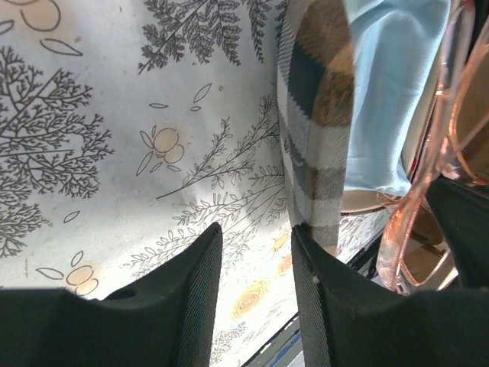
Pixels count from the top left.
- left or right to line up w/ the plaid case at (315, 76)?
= right
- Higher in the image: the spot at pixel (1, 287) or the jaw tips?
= the jaw tips
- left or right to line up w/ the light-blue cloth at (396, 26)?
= right
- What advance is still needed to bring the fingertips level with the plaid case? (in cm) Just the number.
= 0.8
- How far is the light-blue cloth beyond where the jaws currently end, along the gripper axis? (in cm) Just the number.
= 5.8
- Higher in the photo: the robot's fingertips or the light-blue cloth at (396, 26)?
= the light-blue cloth at (396, 26)
